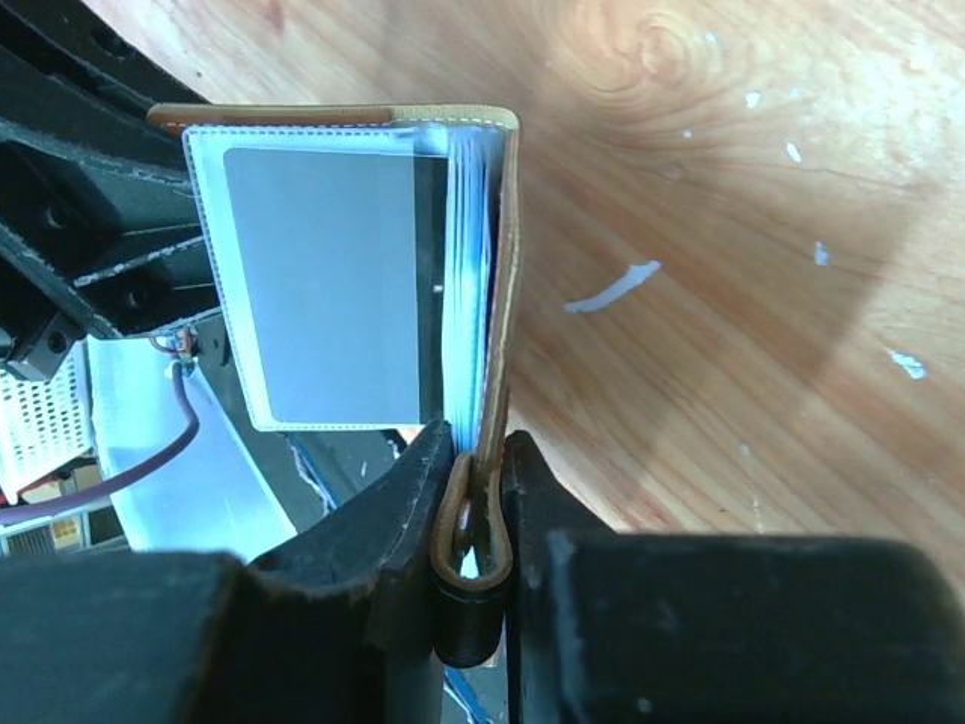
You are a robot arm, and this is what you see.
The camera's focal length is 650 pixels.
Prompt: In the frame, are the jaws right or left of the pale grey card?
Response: right

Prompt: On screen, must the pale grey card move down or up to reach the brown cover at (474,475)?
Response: down

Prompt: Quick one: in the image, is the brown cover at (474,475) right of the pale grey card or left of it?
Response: right

